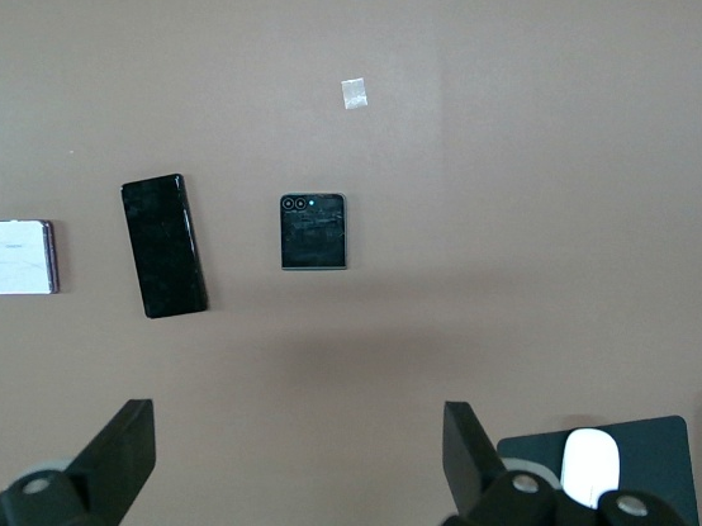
Query: Distance between end-effector fingertips and the slab located at (165, 245)?
Result: 17.0 in
Query: wrist view, fingers at the small black phone located at (314, 230), up or down?
Result: up
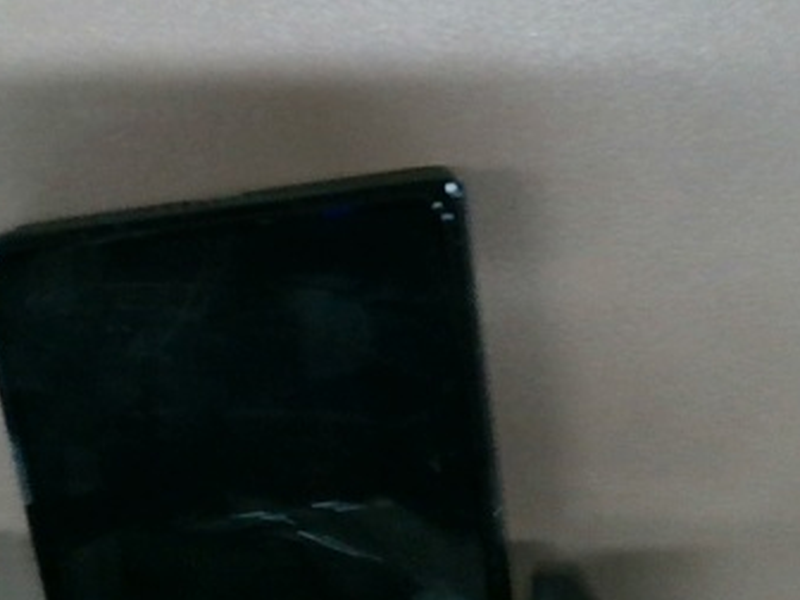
Query: Distance between end-effector fingertips and the long black phone located at (253, 465)?
Result: 1.7 in
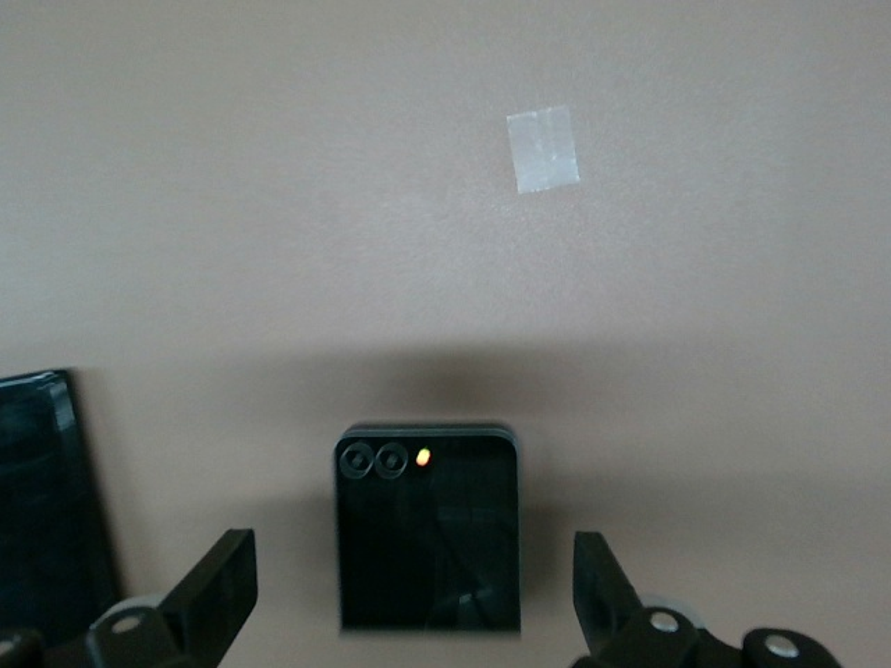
Query: Distance between end-effector fingertips and the long black slab located at (42, 487)?
Result: 6.4 in
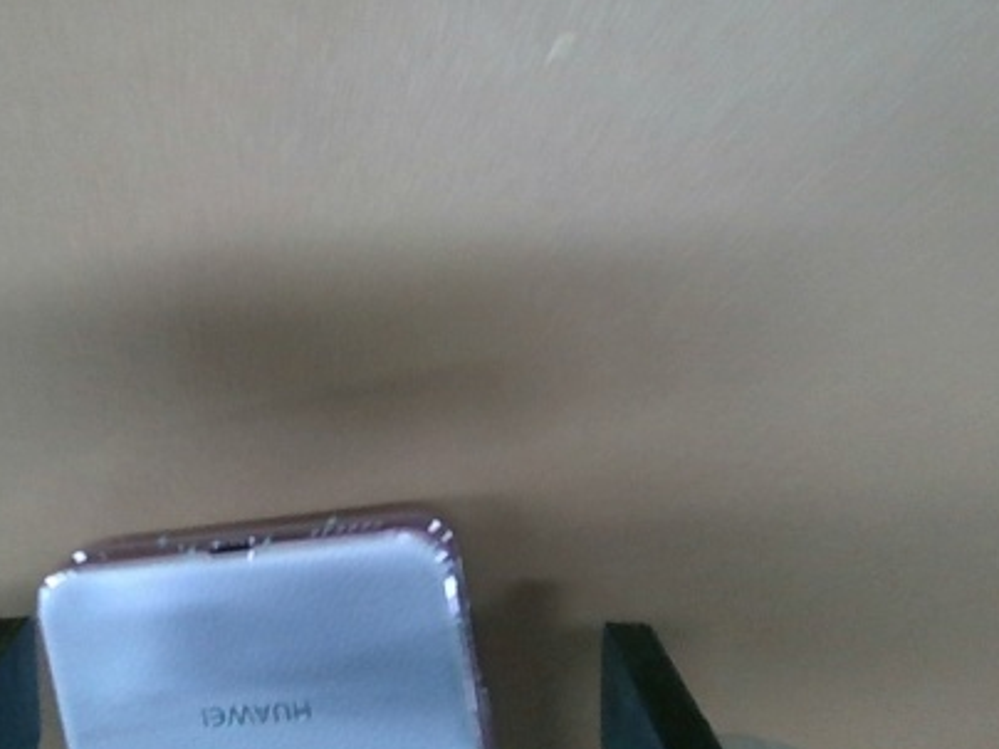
Query: Distance between end-effector fingertips and the small pale lilac phone located at (263, 703)?
Result: 0.5 in
